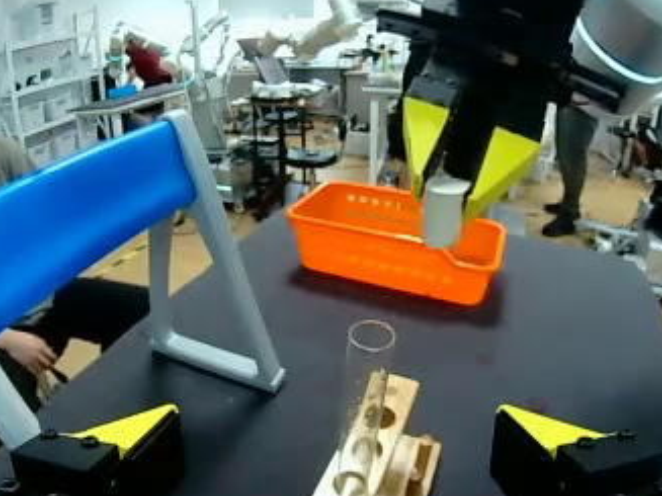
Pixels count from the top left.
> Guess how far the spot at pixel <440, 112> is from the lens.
Its depth is about 16.6 cm.
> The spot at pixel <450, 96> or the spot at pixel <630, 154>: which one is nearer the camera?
The spot at pixel <450, 96>.
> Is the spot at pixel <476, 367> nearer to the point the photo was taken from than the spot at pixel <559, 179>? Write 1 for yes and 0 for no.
1
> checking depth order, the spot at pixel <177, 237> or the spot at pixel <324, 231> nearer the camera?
It's the spot at pixel <324, 231>.
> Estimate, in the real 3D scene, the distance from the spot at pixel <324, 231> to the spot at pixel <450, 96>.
It's about 41.3 cm.
